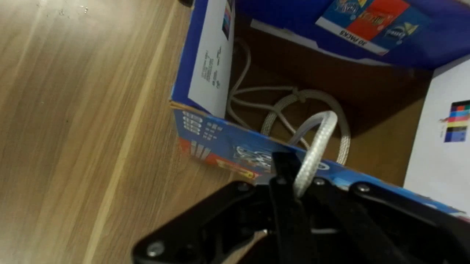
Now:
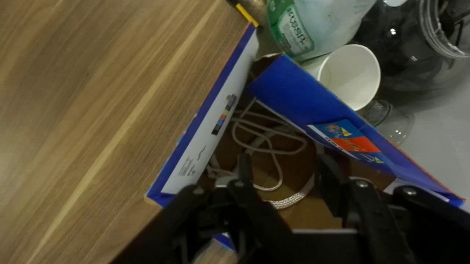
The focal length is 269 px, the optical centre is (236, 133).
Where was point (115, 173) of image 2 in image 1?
[126, 215]
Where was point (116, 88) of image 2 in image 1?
[100, 125]
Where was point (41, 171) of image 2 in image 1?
[48, 239]
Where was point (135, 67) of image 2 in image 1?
[112, 98]
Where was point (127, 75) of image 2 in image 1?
[108, 108]
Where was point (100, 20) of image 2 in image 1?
[65, 64]
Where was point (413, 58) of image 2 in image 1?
out of view
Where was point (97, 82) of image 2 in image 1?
[79, 126]
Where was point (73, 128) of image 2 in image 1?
[68, 181]
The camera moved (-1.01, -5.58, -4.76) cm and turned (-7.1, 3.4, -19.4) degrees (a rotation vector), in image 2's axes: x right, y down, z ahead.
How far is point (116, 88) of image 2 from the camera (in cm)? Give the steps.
In image 1: (100, 125)
Lens distortion: small
Without the rotation = (100, 125) rotated by (7.1, -3.4, 19.4) degrees = (93, 41)
Shift in y = 41 - 88 = -47 px
Pixels from centre = 41 - 133 = -92 px
Depth = (focal length * move down - pixels from centre * move ahead) / shift = (269 * (-5.58) - (-92) * (-4.76)) / (-47) = (-1501.02 - 437.92) / (-47) = -1938.94 / (-47) = 41.3 cm
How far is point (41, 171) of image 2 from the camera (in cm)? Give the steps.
In image 1: (48, 239)
Lens distortion: small
Without the rotation = (48, 239) rotated by (7.1, -3.4, 19.4) degrees = (9, 135)
Shift in y = 135 - 171 = -36 px
Pixels from centre = 135 - 133 = 2 px
Depth = (focal length * move down - pixels from centre * move ahead) / shift = (269 * (-5.58) - 2 * (-4.76)) / (-36) = (-1501.02 - (-9.52)) / (-36) = -1491.5 / (-36) = 41.4 cm
